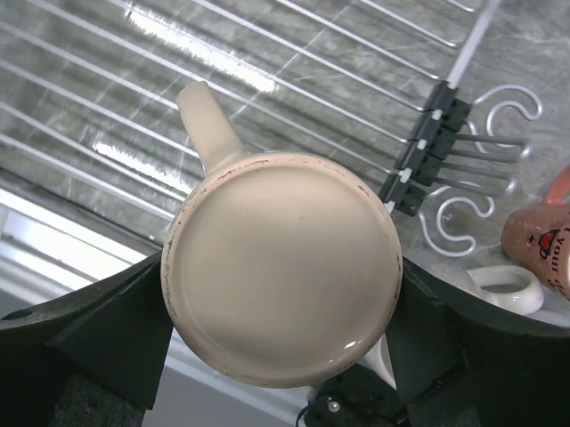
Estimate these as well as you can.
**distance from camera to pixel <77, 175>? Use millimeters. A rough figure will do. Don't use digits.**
Two hundred ninety millimetres

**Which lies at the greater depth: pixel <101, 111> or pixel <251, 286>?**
Pixel <101, 111>

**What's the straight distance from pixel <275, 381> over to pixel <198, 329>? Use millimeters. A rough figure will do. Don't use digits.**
Twenty-eight millimetres

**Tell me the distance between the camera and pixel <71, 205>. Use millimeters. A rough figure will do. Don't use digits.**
Two hundred ninety-three millimetres

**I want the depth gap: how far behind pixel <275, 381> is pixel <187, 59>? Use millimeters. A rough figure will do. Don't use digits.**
One hundred seventy-one millimetres

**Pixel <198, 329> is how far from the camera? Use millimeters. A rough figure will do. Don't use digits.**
One hundred four millimetres

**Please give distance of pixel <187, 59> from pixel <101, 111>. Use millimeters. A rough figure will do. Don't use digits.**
Eighty-three millimetres

